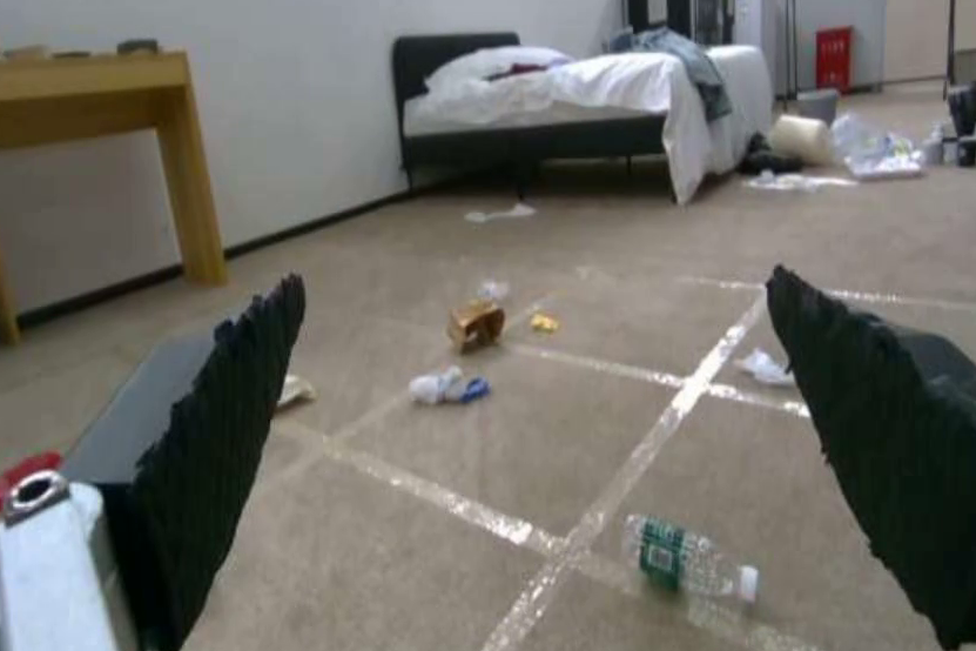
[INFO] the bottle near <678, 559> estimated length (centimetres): 20.1
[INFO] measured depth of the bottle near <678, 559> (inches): 30.0
